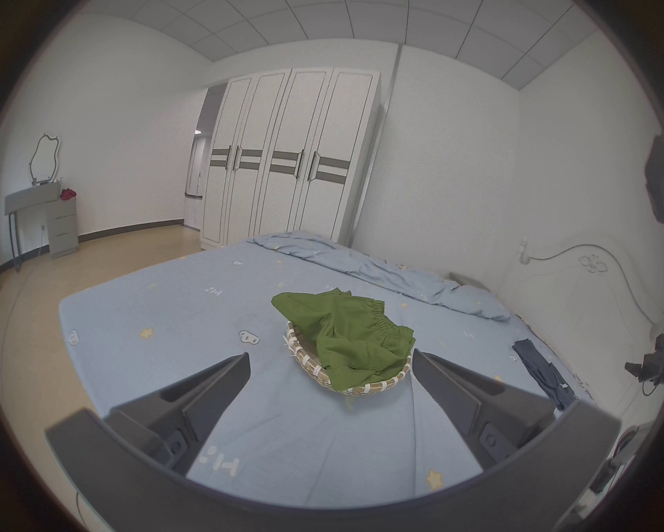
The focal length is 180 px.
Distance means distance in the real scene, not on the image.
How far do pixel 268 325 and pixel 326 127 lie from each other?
147.9 centimetres

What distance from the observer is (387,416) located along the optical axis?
260mm

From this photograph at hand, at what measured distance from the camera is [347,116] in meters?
1.15

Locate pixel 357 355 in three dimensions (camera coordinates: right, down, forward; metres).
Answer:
(0.043, 0.150, 0.283)

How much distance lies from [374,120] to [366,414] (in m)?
2.00

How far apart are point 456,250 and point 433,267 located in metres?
0.32

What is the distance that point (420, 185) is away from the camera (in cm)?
160.0

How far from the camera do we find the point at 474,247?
1.61 metres

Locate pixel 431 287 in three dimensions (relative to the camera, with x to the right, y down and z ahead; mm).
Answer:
(537, 111, 890)

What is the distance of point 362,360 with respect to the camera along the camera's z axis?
0.29 meters

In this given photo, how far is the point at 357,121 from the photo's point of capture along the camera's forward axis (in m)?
1.14

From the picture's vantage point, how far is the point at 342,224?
57.21 inches

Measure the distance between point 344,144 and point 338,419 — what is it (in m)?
1.55

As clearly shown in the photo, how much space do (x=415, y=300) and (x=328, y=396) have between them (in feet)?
2.24

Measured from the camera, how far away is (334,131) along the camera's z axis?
120.6cm

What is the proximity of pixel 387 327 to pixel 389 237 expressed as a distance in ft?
5.10

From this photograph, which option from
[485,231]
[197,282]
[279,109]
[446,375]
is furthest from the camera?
[485,231]

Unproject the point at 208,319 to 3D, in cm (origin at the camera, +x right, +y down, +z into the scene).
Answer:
(-30.0, 12.9, 37.4)

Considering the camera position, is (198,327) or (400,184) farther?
(400,184)

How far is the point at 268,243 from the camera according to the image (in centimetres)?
102.1

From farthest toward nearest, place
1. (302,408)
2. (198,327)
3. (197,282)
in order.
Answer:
(197,282) > (198,327) > (302,408)

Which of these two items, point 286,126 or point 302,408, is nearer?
point 302,408

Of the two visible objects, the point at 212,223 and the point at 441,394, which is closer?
the point at 441,394
